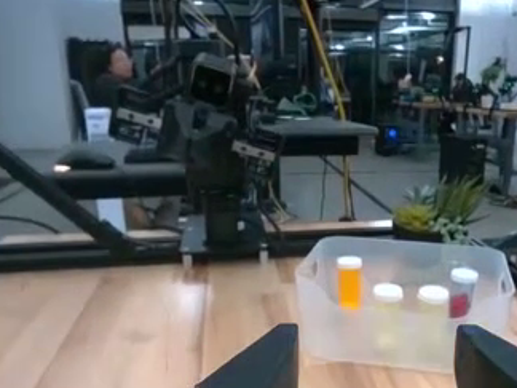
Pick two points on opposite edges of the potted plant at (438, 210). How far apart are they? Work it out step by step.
Physical size ≈ 11.3 cm
Edges: (394, 210), (476, 210)
Apparent size = 476 − 394 = 82 px
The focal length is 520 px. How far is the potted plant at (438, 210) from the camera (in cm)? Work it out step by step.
Distance = focal length × physical size ÷ apparent size = 520 × 11.3 ÷ 82 = 71.7 cm
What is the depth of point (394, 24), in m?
5.235
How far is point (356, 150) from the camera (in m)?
1.246
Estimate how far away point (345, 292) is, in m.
0.555
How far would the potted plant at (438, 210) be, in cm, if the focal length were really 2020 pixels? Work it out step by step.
Distance = focal length × physical size ÷ apparent size = 2020 × 11.3 ÷ 82 = 278.4 cm
